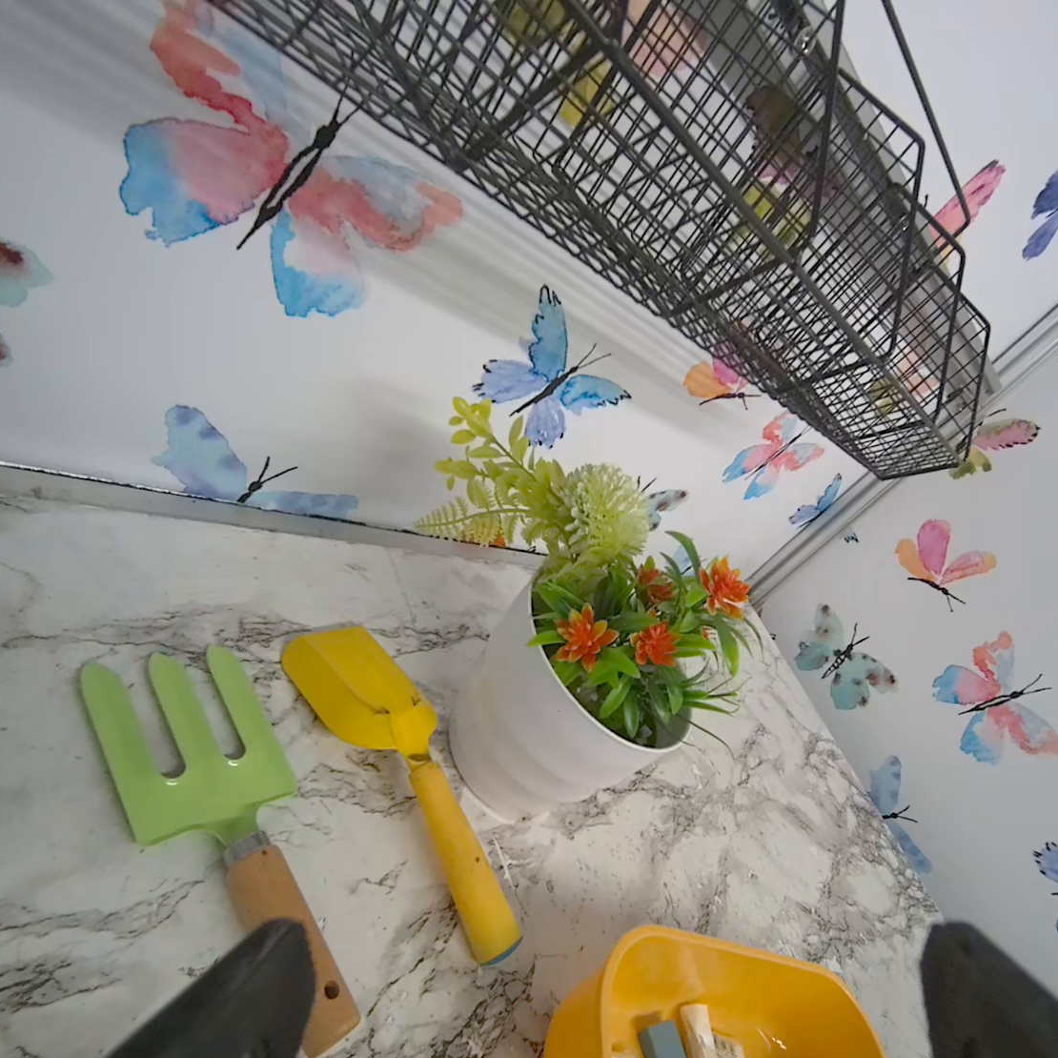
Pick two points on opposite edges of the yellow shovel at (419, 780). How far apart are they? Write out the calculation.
Actual span: about 19.7 cm
Endpoints: (320, 631), (521, 934)
Apparent span = sqrt((521 - 320)^2 + (934 - 631)^2) = 364 px
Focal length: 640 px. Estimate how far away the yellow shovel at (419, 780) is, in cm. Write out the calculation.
Distance = focal length * actual span / apparent span = 640 * 19.7 / 364 = 34.6 cm
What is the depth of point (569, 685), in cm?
36.4
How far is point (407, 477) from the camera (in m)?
0.498
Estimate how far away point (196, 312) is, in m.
0.339
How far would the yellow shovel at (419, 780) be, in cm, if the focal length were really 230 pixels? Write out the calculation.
Distance = focal length * actual span / apparent span = 230 * 19.7 / 364 = 12.4 cm
